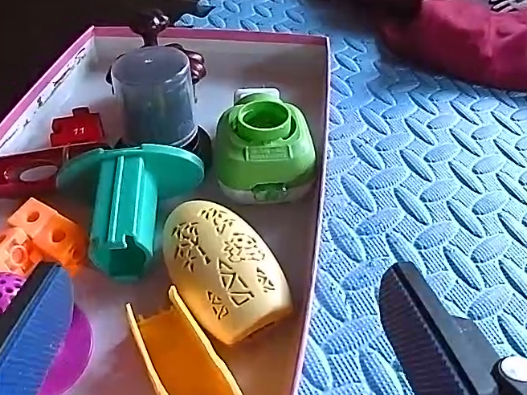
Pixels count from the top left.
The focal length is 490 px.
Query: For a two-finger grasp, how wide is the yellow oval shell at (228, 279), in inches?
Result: 1.6 inches
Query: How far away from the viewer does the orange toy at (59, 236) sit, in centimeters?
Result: 22.2 centimeters
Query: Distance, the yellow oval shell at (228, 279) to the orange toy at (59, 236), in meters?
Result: 0.087 meters
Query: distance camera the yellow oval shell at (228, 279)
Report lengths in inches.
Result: 7.4 inches
